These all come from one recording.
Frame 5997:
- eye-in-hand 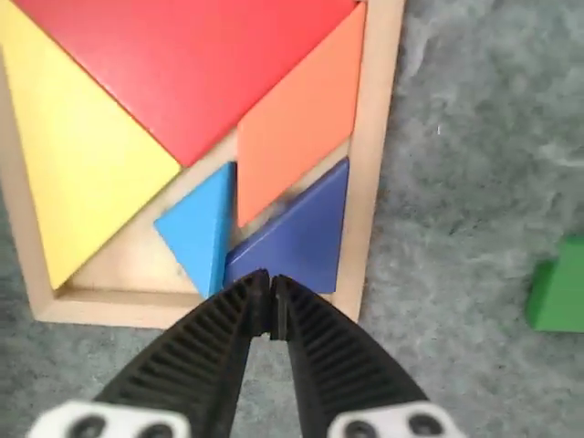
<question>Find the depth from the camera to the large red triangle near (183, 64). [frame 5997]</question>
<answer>~125 mm</answer>
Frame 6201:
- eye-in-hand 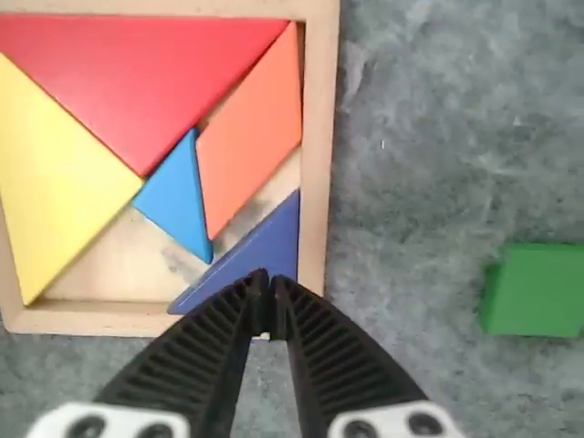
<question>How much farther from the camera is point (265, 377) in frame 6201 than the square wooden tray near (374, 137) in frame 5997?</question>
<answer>50 mm</answer>
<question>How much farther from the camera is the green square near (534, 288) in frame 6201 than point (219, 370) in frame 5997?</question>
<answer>69 mm</answer>
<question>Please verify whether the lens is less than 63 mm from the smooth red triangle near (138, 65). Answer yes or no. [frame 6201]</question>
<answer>no</answer>
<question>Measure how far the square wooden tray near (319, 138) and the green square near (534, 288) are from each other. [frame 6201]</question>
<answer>~99 mm</answer>
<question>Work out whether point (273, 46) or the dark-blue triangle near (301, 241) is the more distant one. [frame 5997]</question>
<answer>the dark-blue triangle near (301, 241)</answer>
